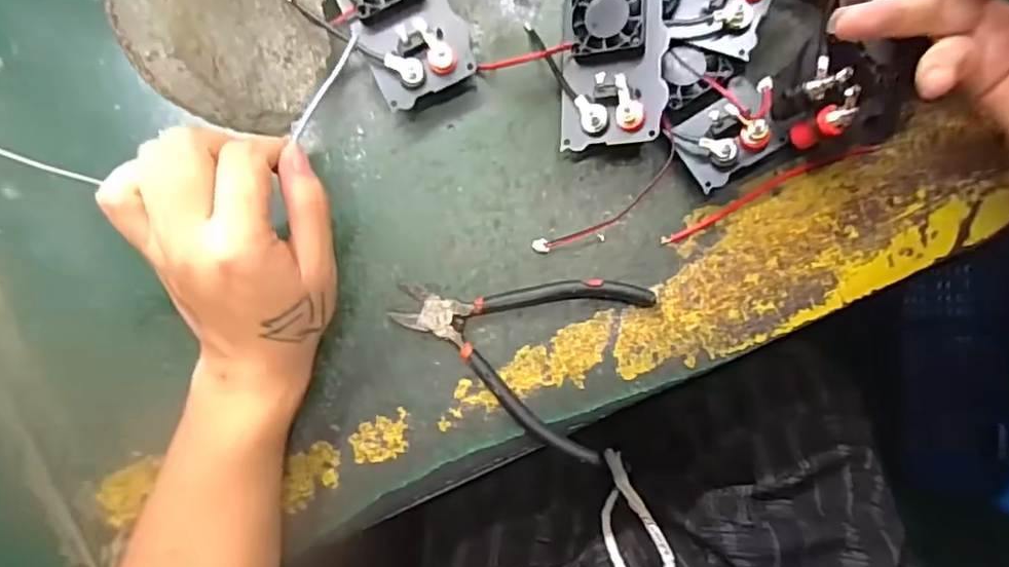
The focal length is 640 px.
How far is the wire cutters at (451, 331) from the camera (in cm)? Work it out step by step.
Edge pixels: (410, 294), (655, 294)
True size ≈ 14.3 cm
Apparent size = 655 - 410 = 245 px
Distance = focal length * true size / apparent size = 640 * 14.3 / 245 = 37.4 cm
